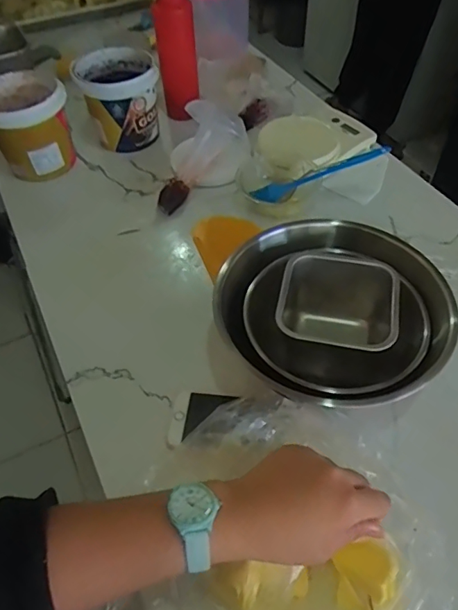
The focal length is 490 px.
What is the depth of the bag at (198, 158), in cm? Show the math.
Edge pixels: (203, 99), (168, 216)
Actual span ≈ 17.8 cm
Apparent span = √((203 − 168)² + (216 − 99)²) = 122 px
Depth = focal length × actual span ÷ apparent span = 490 × 17.8 ÷ 122 = 71.5 cm
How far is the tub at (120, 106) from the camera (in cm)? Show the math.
Edge pixels: (114, 47), (114, 152)
Actual span ≈ 17.7 cm
Apparent span = 152 − 47 = 105 px
Depth = focal length × actual span ÷ apparent span = 490 × 17.7 ÷ 105 = 82.6 cm
